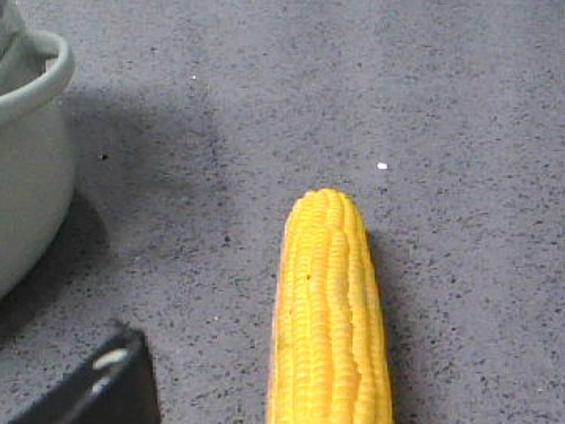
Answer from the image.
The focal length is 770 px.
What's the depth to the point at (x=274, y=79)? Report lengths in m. ~0.568 meters
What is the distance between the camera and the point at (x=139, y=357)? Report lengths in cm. ~11.0 centimeters
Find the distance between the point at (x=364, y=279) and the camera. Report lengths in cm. ~34.5 centimeters
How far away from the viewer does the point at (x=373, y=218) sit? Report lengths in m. ~0.437 meters
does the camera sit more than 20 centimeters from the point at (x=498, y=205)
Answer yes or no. yes
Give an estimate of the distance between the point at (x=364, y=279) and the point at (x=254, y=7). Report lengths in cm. ~38.4 centimeters
